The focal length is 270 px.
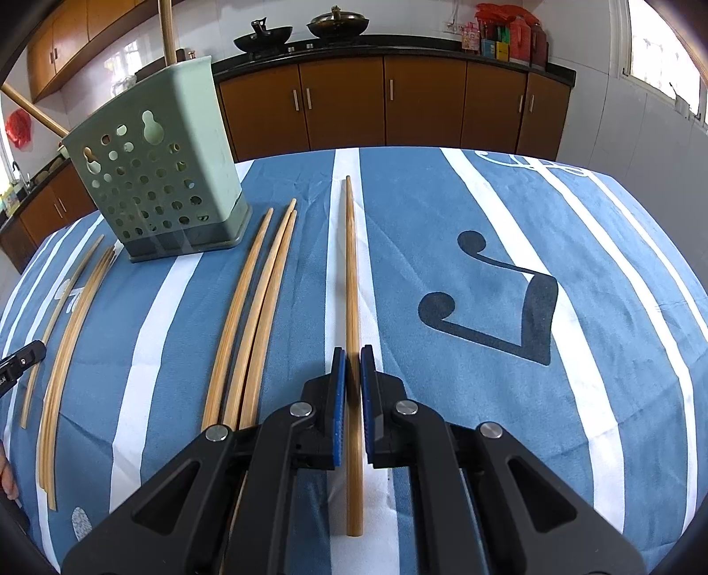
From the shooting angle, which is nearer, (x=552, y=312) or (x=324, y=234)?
(x=552, y=312)

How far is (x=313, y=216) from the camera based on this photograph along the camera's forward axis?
21.3 cm

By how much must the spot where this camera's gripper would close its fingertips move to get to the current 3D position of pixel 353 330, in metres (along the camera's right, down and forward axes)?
(-0.001, -0.014, 0.010)

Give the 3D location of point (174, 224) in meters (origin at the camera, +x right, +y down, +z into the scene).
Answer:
(-0.140, -0.049, 0.176)

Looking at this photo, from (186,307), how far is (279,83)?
4.053 ft

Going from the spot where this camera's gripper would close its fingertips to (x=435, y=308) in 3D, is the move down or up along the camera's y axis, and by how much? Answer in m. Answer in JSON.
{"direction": "up", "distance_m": 0.025}

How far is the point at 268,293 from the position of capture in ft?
0.519

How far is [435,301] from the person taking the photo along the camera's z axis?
15.2 centimetres

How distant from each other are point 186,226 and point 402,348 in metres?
0.178

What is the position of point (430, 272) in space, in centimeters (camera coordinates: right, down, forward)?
(4.8, -0.9, 16.7)

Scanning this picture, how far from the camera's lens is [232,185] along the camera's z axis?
188 mm

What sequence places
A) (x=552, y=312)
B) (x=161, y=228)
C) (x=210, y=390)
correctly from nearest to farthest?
(x=210, y=390) < (x=552, y=312) < (x=161, y=228)

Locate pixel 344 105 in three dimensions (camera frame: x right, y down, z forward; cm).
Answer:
(-4.1, -84.7, 107.0)

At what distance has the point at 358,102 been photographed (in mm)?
1065

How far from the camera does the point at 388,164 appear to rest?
27.1 centimetres

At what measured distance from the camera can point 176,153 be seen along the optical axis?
5.19 inches

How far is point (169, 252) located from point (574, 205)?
1.354ft

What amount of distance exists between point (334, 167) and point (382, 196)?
7.9 centimetres

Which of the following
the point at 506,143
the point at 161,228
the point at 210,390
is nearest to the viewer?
the point at 210,390

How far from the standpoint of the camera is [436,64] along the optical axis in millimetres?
915

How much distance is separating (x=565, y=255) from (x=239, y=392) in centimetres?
24.7

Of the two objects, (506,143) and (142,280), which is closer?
(142,280)

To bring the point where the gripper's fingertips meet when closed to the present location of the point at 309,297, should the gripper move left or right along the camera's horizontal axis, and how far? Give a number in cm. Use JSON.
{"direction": "left", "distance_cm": 2.7}

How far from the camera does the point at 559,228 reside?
0.196 metres

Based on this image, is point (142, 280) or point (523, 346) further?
point (142, 280)

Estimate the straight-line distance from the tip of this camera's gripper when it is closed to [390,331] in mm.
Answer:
26

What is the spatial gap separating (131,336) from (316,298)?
14.0cm
